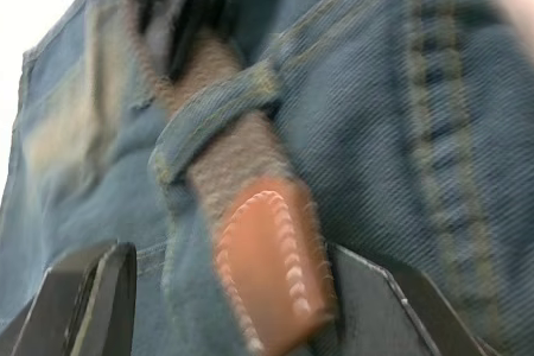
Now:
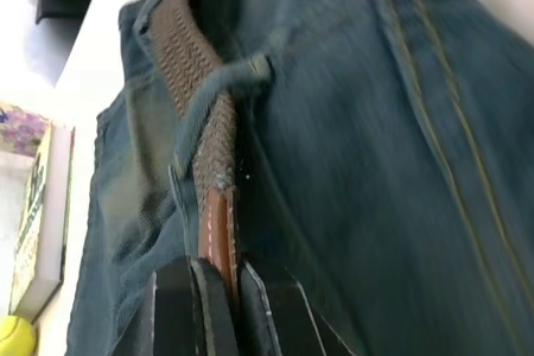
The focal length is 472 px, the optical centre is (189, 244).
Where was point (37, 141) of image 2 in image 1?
out of view
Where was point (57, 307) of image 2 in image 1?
out of view
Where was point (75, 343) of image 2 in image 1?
out of view
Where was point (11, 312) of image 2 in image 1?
out of view
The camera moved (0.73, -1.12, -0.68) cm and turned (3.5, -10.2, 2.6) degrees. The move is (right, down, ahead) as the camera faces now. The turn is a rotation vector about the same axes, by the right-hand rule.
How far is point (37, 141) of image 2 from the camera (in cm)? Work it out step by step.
Match in image 1: out of view, so can't triangulate
Depth by eye ≈ 69.4 cm
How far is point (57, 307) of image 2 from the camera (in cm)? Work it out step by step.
Match in image 1: out of view, so can't triangulate
Depth by eye ≈ 52.9 cm
